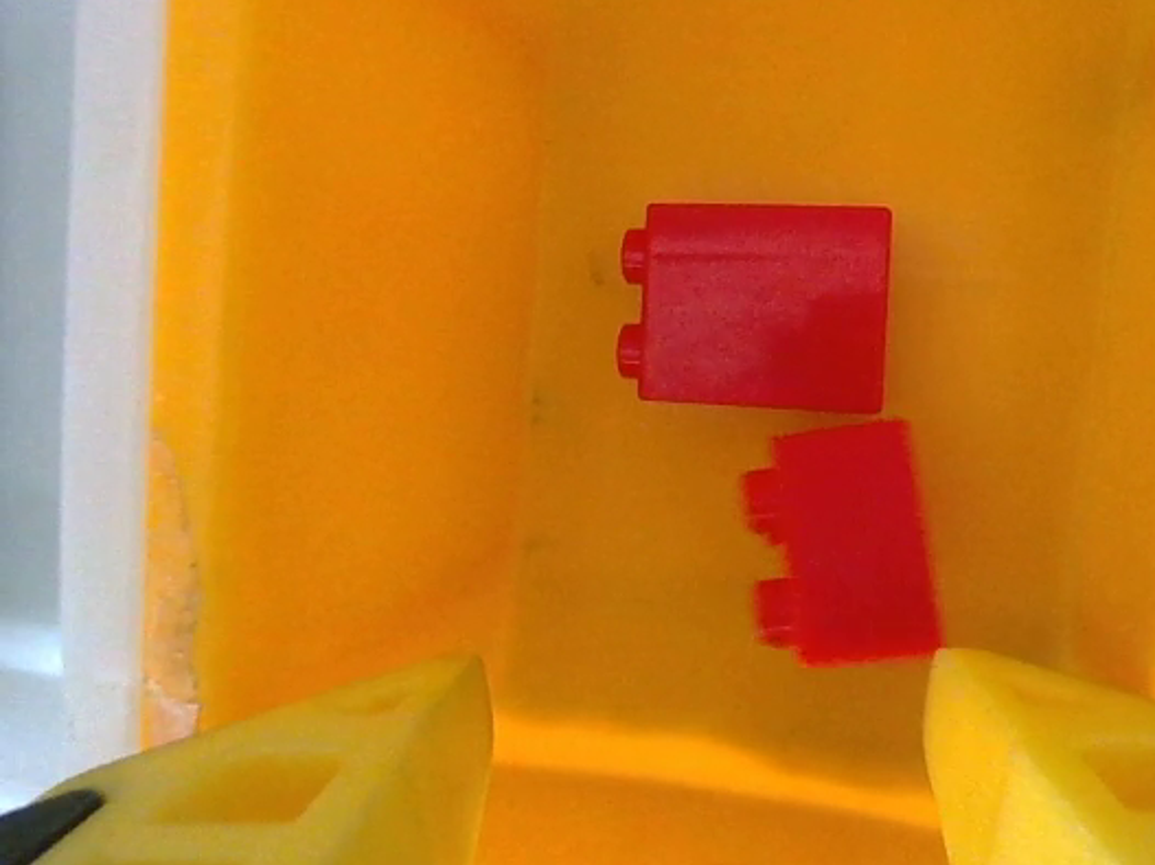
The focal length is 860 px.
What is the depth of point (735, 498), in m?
0.153
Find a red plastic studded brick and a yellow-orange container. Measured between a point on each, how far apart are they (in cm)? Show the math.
Red plastic studded brick: pixel (761, 294), depth ≈ 13.2 cm
Yellow-orange container: pixel (1107, 68), depth ≈ 13.6 cm
Difference in the image plane ≈ 6.6 cm
Depth difference = 13.6 - 13.2 = 0.4 cm
Distance = sqrt(difference in the image plane^2 + depth difference^2) = sqrt(6.6^2 + 0.4^2) = 6.6 cm
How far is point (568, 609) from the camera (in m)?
0.159
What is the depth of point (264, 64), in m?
0.091
